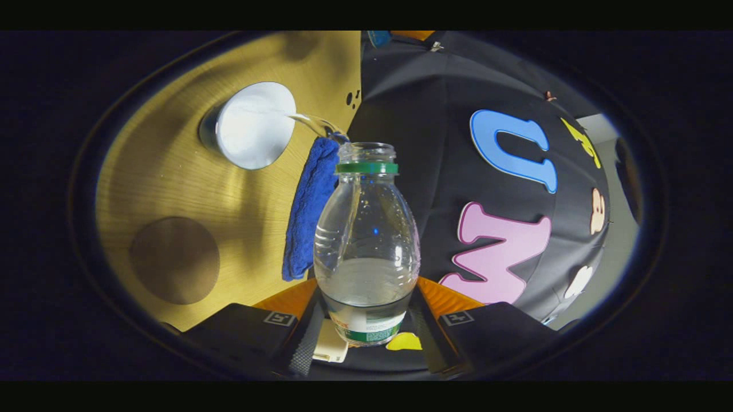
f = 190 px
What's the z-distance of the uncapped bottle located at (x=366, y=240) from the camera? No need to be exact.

approximately 9 centimeters

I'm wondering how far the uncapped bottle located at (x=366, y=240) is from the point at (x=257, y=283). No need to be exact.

approximately 23 centimeters

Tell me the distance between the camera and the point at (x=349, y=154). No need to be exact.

approximately 10 centimeters

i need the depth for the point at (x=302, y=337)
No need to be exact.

approximately 6 centimeters

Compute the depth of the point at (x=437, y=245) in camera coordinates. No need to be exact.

approximately 43 centimeters

